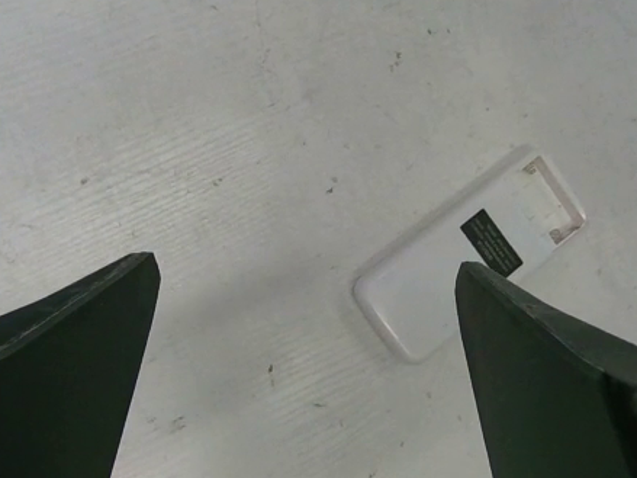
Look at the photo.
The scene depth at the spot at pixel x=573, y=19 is 12.9 in.
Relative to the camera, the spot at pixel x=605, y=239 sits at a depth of 12.9 in.
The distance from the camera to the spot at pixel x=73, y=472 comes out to 4.2 in.
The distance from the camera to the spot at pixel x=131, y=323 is 5.3 in.
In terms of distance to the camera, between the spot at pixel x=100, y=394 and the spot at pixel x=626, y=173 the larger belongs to the spot at pixel x=626, y=173.
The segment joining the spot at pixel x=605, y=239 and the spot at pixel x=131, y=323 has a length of 11.3 in.
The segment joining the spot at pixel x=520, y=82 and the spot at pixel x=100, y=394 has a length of 11.3 in.
